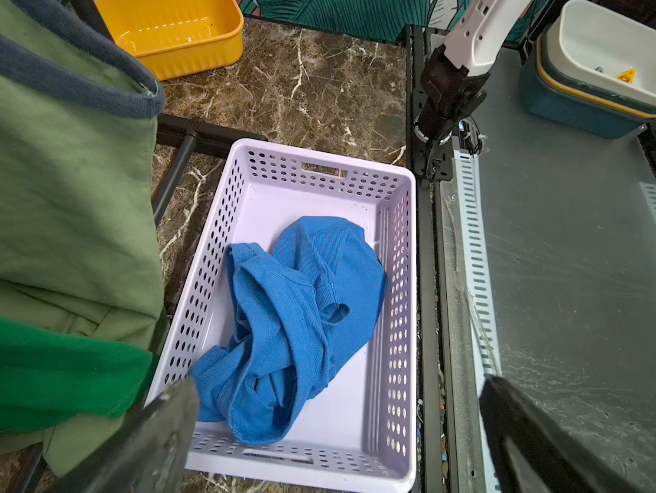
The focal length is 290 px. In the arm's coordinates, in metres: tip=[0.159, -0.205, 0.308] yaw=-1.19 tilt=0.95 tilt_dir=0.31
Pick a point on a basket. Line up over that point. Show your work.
Basket: at (347, 446)
Spot straight below the gripper: (316, 387)
Offset right in the picture ≈ 0.038 m
Offset up in the picture ≈ -0.057 m
Picture right, in the arm's axes = (cos(yaw), sin(yaw)) = (cos(-1.19), sin(-1.19)) = (0.372, -0.928)
Picture up, in the arm's axes = (-sin(yaw), cos(yaw)) = (0.928, 0.372)
Move = offset right * picture right + offset up * picture up = 0.038 * (0.372, -0.928) + (-0.057) * (0.928, 0.372) = (-0.039, -0.056) m
Goal = tip + move = (0.159, -0.205) + (-0.039, -0.056) = (0.120, -0.261) m
Length of the move = sqrt((-0.039)^2 + (-0.056)^2) = 0.068 m
Lined up before moving (within 0.02 m)? 0.068 >= 0.02, so no
